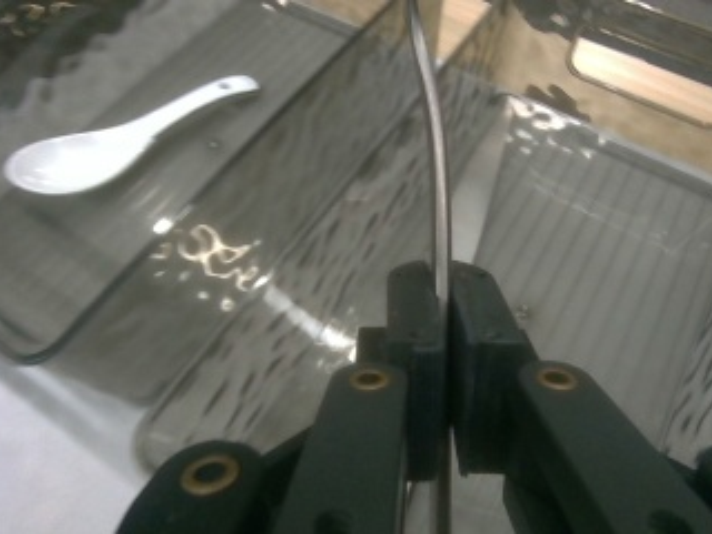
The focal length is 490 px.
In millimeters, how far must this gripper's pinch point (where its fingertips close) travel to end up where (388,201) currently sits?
108

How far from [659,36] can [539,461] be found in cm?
23.3

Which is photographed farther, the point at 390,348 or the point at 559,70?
the point at 559,70

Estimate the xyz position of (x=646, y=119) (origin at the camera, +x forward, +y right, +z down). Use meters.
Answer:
(0.248, 0.157, -0.080)

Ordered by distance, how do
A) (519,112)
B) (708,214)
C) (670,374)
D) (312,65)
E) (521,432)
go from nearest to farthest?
(521,432) → (670,374) → (708,214) → (519,112) → (312,65)

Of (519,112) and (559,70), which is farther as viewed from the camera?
(519,112)

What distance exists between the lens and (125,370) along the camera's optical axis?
18.2cm

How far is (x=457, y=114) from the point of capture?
238 millimetres

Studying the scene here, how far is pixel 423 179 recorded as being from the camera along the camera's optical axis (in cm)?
24.3

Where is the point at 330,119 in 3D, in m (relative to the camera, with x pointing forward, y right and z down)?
(0.220, -0.011, -0.067)

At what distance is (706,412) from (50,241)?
1.002 feet

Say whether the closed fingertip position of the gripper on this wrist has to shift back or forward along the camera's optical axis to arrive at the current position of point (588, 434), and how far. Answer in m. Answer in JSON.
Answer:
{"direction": "back", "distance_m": 0.055}

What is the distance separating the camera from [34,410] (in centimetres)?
21.8

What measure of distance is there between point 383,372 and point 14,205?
0.897 ft

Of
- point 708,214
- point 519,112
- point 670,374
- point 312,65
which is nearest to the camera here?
point 670,374

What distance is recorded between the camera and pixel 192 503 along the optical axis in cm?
5.3

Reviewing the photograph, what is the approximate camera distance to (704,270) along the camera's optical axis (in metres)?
0.23

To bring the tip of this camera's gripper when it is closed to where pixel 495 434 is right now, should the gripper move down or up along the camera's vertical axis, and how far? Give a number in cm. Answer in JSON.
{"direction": "down", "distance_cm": 2.0}

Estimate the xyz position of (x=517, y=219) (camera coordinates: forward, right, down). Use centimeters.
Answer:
(24.7, 8.4, -2.5)

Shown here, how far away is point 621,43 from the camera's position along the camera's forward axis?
225mm

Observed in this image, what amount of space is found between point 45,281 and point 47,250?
0.059 ft

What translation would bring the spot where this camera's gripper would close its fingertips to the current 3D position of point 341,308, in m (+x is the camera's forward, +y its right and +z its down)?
(0.114, -0.024, 0.012)

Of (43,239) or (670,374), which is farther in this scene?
(43,239)

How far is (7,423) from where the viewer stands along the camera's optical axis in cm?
21.6

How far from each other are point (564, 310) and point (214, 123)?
8.57 inches

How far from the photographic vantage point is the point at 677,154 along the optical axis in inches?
10.00

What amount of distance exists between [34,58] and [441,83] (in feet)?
0.66
